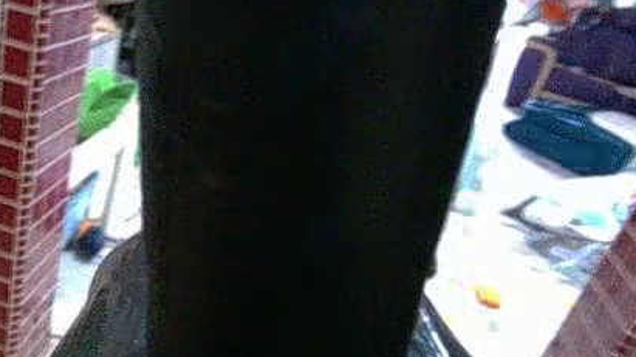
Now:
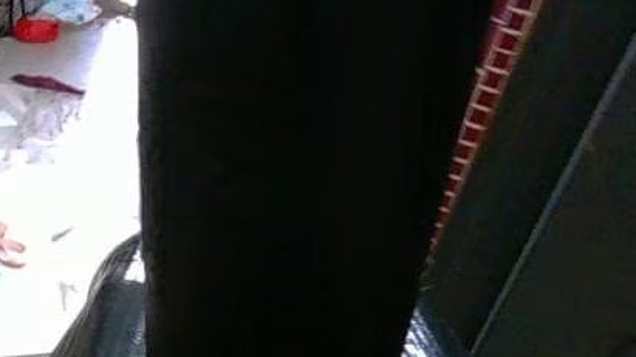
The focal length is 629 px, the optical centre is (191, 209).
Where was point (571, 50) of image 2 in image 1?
out of view
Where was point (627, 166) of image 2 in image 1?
out of view
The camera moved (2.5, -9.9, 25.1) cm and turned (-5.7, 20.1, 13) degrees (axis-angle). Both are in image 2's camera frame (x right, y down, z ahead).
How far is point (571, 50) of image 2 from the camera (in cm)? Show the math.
Same point in image 1: out of view, so can't triangulate
Estimated depth ~ 54.8 cm
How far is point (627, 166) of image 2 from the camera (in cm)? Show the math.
Same point in image 1: out of view, so can't triangulate
Estimated depth ~ 58.8 cm
